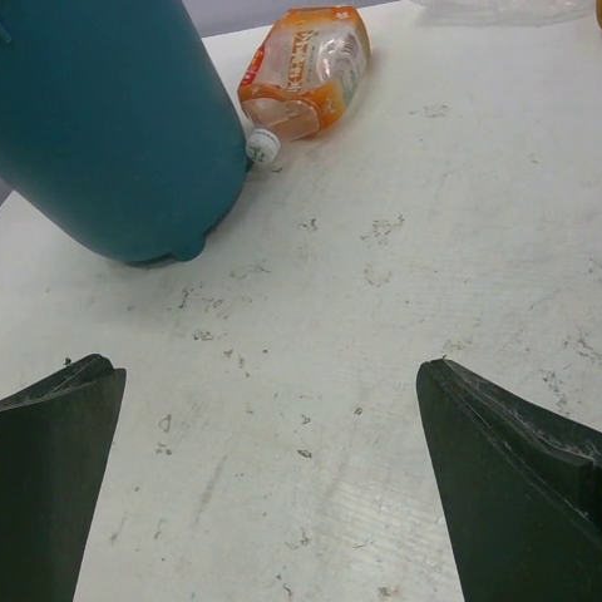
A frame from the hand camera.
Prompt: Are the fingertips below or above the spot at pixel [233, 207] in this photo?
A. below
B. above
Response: A

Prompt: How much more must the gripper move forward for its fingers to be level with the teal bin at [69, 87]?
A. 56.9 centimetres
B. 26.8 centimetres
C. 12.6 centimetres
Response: B

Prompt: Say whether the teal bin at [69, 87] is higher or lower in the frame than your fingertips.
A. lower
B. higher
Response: B

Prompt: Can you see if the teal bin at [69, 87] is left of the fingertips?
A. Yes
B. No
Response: A

